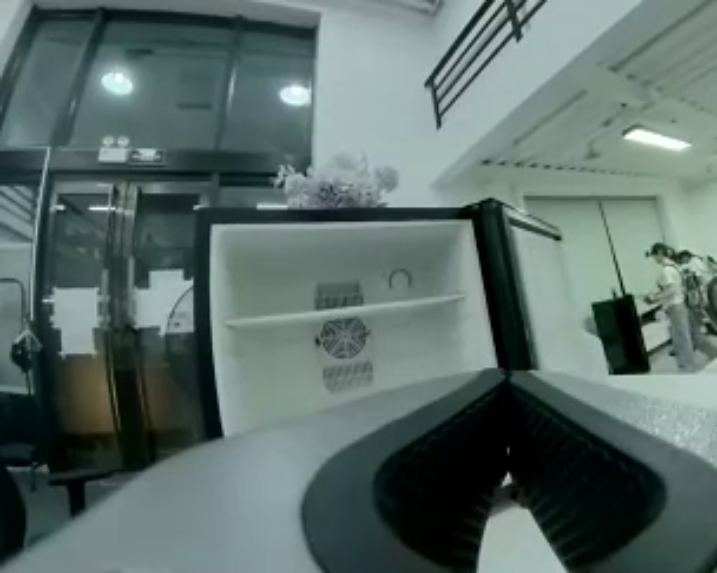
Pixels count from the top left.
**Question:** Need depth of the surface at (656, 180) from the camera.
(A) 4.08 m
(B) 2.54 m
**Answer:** (A) 4.08 m

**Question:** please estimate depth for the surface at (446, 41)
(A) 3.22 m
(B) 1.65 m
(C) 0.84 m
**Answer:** (A) 3.22 m

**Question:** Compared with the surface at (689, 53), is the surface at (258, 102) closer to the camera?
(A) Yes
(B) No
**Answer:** (B) No

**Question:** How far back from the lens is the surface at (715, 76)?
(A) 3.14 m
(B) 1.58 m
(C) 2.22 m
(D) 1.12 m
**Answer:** (B) 1.58 m

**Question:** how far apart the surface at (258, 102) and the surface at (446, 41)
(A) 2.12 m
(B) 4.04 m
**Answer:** (A) 2.12 m

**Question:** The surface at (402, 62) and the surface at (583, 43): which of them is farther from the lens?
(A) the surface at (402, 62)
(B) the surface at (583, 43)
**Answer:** (A) the surface at (402, 62)

